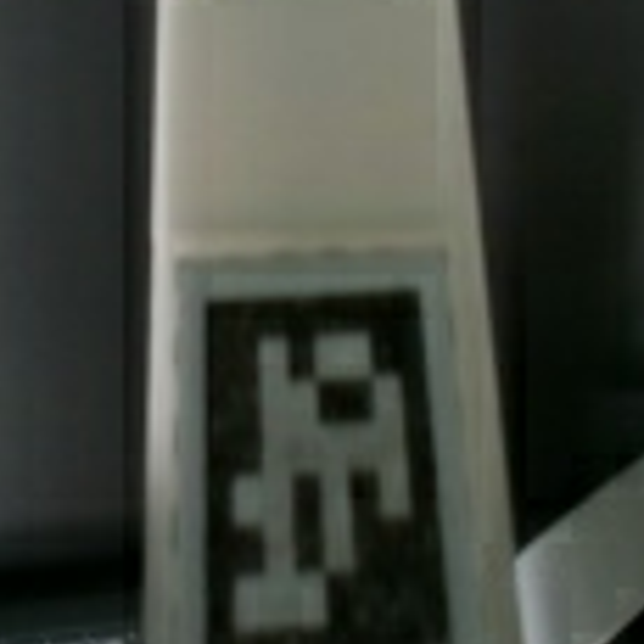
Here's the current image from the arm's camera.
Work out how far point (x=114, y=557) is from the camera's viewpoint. approximately 0.444 m
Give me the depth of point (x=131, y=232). approximately 0.305 m
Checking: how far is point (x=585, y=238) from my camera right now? approximately 0.326 m
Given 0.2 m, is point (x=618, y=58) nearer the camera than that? no
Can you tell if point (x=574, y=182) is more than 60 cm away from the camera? no
